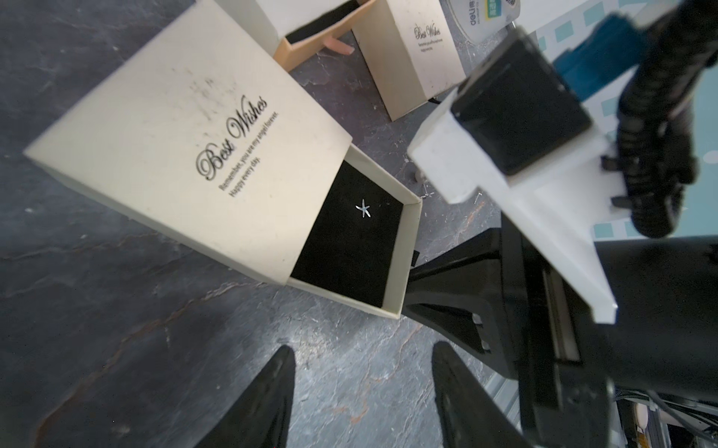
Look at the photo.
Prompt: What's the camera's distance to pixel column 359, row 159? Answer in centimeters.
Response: 14.4

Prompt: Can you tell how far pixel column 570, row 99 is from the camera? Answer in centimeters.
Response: 6.9

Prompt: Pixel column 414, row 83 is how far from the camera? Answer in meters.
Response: 0.183

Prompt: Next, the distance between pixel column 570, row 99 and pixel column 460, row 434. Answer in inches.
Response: 3.7

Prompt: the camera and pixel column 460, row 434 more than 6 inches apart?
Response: no

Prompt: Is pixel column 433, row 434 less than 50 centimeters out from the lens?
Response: yes

